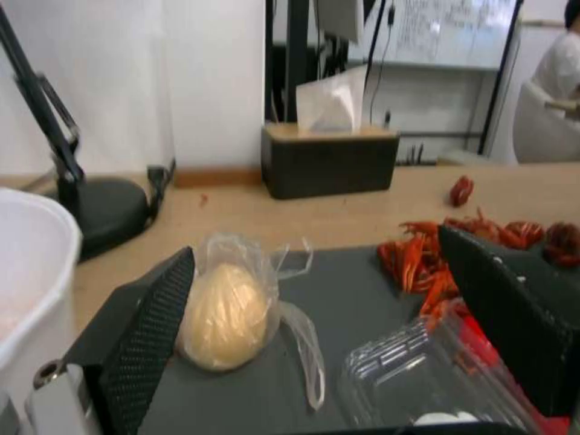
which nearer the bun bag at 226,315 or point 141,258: The bun bag at 226,315
